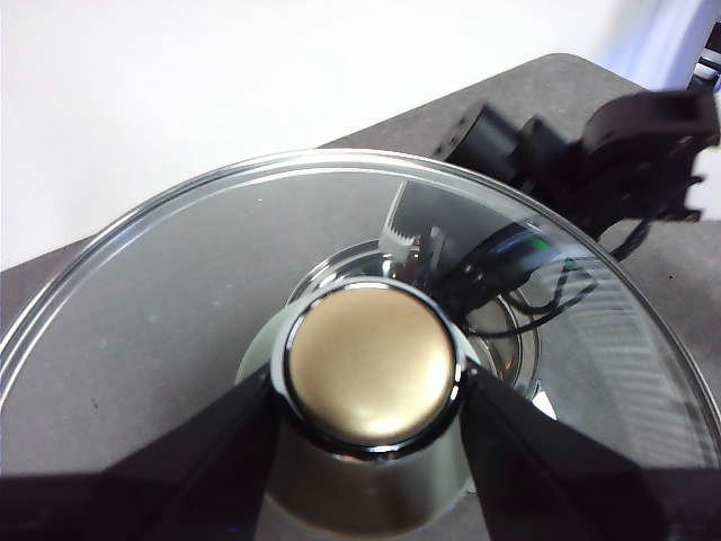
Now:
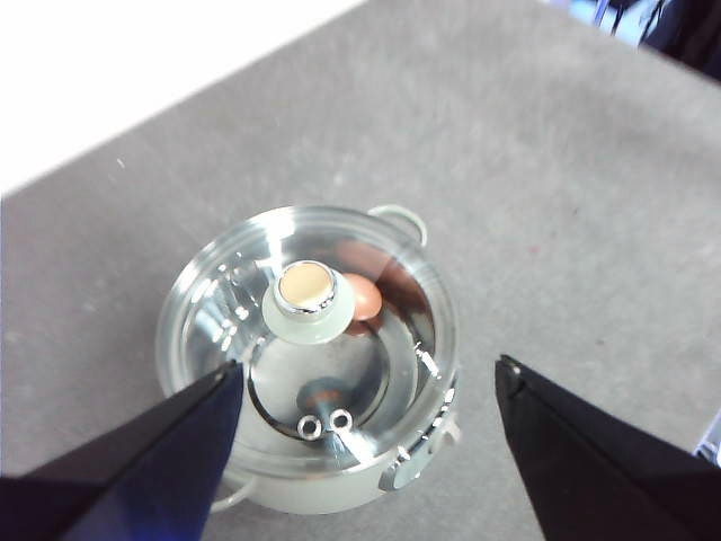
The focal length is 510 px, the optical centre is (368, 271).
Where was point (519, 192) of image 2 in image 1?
hidden
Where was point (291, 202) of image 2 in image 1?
hidden
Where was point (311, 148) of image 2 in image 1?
hidden
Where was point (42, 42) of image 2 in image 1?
[220, 92]
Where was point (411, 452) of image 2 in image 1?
hidden
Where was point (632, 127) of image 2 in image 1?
out of view
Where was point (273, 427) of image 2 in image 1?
hidden
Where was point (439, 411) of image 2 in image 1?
hidden
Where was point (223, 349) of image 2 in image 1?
hidden
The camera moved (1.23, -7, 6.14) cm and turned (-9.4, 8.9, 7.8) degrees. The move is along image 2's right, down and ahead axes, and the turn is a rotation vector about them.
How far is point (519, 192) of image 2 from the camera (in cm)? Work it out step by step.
In image 1: hidden, so can't triangulate
Depth ≈ 68.3 cm
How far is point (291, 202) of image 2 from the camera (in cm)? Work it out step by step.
In image 1: hidden, so can't triangulate
Depth ≈ 66.7 cm
